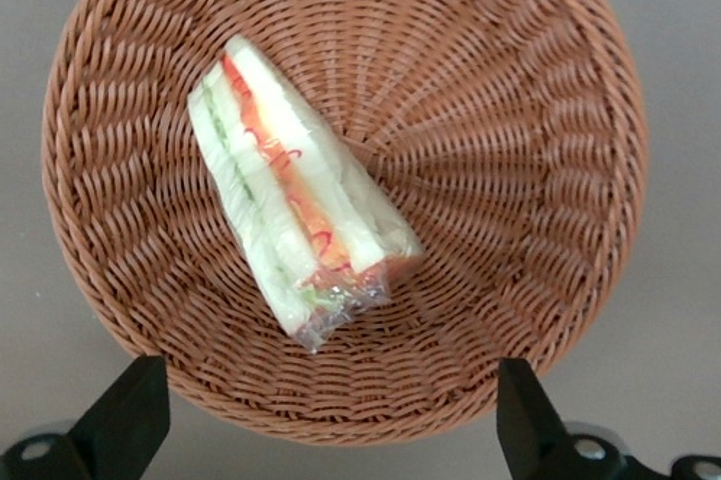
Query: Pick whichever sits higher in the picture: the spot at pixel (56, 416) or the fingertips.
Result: the fingertips
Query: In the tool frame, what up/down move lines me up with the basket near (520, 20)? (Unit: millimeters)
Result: up by 115 millimeters
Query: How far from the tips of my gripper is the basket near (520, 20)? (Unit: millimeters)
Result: 199 millimeters
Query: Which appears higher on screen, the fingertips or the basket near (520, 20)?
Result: the basket near (520, 20)
